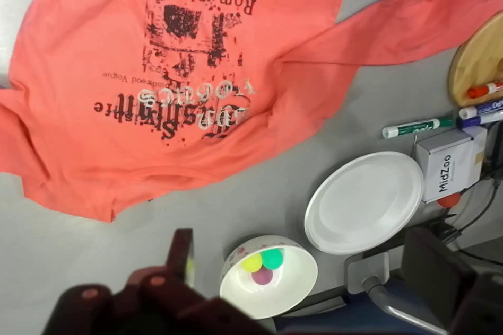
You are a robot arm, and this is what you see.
Quick check: width of the small white box? A rough figure will do.
Somewhere near 12cm.
Report the depth value at the small white box. A rough figure will do.
Around 67cm.
